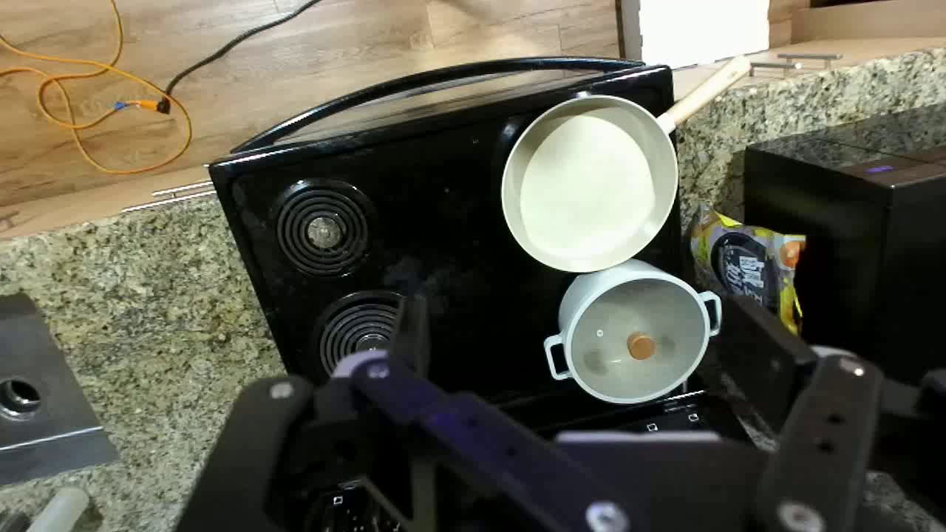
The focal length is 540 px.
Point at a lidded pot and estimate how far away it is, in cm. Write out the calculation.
Position in the image: (629, 332)
Opposite edges: (562, 301), (696, 367)
Size in pixels = √((696 - 562)² + (367 - 301)²) = 149 px
Actual size ≈ 25.9 cm
Depth = focal length · actual size / size in pixels = 540 · 25.9 / 149 = 93.9 cm
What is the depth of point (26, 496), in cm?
105.9
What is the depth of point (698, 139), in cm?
105.0
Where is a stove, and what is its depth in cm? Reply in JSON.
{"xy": [443, 222], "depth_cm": 91.1}
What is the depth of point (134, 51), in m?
1.324
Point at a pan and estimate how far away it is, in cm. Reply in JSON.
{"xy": [588, 185], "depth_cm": 95.2}
